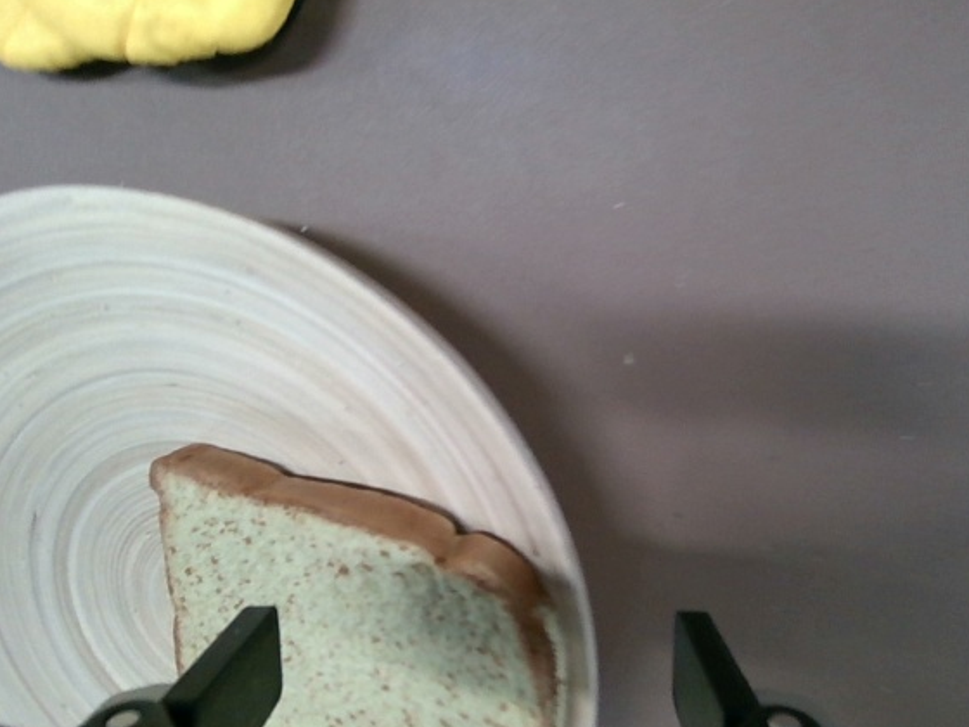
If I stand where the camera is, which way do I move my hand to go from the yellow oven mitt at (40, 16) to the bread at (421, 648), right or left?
right
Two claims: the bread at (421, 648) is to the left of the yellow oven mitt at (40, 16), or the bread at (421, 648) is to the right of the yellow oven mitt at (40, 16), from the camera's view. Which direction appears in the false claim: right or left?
left
